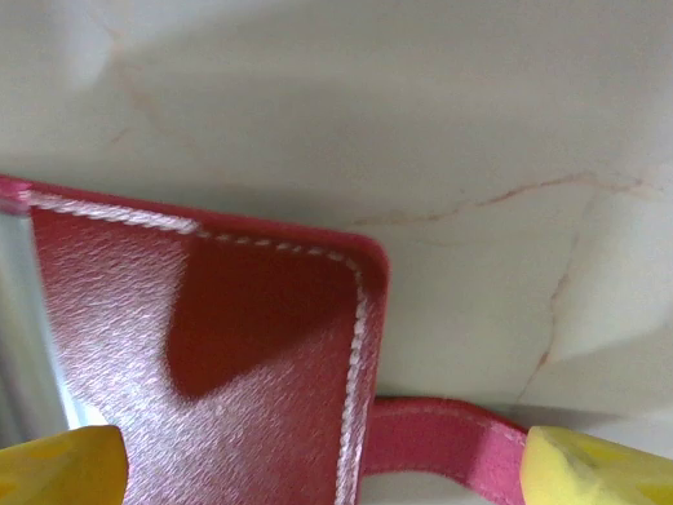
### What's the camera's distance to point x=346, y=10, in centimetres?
6.8 cm

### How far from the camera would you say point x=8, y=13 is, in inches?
2.8 in

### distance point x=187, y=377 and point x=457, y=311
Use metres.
0.049 m

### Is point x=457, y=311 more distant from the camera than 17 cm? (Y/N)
N

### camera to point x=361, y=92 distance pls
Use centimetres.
7.3 cm

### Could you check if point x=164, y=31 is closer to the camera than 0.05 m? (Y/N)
N

